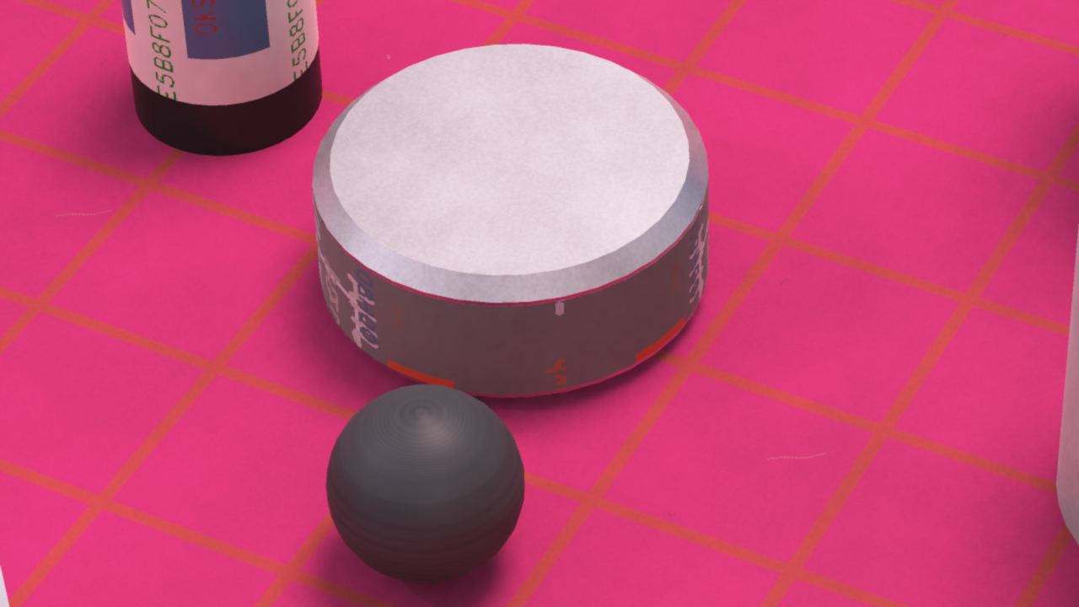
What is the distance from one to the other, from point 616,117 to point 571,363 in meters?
0.058

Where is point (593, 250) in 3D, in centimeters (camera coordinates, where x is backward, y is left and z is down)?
(-79.2, -1.1, -1.1)

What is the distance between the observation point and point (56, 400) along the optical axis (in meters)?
0.814

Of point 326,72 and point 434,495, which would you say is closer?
point 434,495

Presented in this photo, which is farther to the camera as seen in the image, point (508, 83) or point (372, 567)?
point (508, 83)

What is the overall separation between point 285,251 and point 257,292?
0.047 feet

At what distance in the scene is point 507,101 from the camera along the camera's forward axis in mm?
829

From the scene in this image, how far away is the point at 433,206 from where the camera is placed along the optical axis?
80.4cm

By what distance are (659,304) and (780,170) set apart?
7.2 cm

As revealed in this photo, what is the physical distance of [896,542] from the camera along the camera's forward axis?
77.6 cm

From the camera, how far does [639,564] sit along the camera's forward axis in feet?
2.538

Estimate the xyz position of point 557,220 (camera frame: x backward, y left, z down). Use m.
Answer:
(-0.800, -0.004, -0.017)

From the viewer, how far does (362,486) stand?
748 millimetres

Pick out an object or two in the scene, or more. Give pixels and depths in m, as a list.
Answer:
- can (512, 220): 0.800 m

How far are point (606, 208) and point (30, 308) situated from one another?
0.132 metres

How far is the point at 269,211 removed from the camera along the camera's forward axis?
858mm

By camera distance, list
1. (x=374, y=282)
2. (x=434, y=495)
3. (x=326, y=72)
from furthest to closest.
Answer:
(x=326, y=72) > (x=374, y=282) > (x=434, y=495)

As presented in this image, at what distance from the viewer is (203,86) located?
0.860 m
